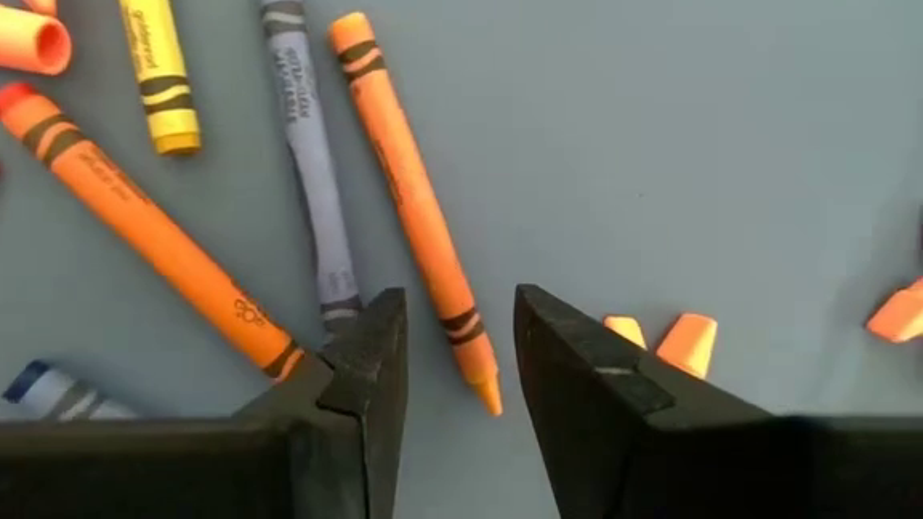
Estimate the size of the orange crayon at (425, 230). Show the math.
Actual size ≈ 9.4 cm
Edge pixels: (344, 16), (495, 415)
Size in pixels = √((495 - 344)² + (415 - 16)²) = 427 px
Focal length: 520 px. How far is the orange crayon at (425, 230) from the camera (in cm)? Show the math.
Depth = focal length · actual size / size in pixels = 520 · 9.4 / 427 = 11.4 cm
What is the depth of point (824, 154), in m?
0.148
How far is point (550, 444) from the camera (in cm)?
8.5
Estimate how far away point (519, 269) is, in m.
0.124
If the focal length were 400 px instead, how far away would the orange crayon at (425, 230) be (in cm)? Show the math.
Depth = focal length · actual size / size in pixels = 400 · 9.4 / 427 = 8.8 cm
